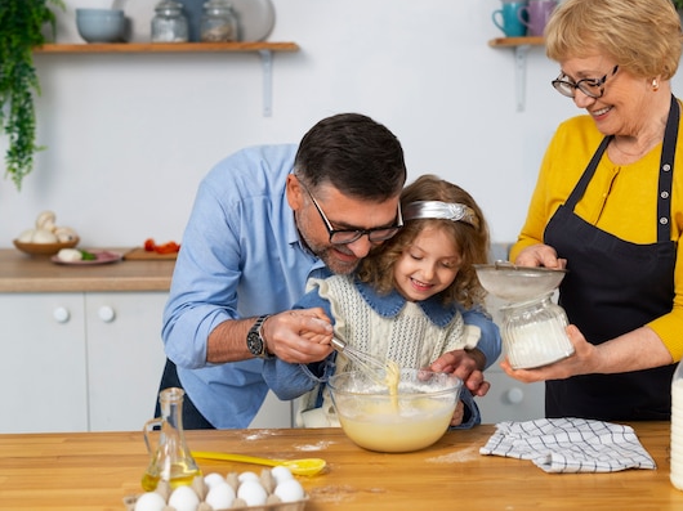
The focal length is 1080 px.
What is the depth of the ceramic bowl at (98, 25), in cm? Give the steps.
Opposite edges: (76, 25), (127, 25)
Physical size ≈ 18.3 cm
Apparent size = 127 − 76 = 51 px
Distance from the camera = focal length × physical size / apparent size = 1080 × 18.3 / 51 = 387.5 cm
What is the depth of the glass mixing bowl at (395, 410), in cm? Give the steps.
Opposite edges: (328, 388), (462, 388)
Physical size ≈ 23.8 cm
Apparent size = 462 − 328 = 134 px
Distance from the camera = focal length × physical size / apparent size = 1080 × 23.8 / 134 = 191.8 cm
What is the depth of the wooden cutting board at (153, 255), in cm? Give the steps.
Opposite edges: (123, 254), (178, 254)
Physical size ≈ 19.4 cm
Apparent size = 178 − 123 = 55 px
Distance from the camera = focal length × physical size / apparent size = 1080 × 19.4 / 55 = 380.9 cm
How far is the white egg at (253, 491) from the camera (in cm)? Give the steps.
Opposite edges: (237, 492), (267, 492)
Physical size ≈ 4.4 cm
Apparent size = 267 − 237 = 30 px
Distance from the camera = focal length × physical size / apparent size = 1080 × 4.4 / 30 = 158.4 cm
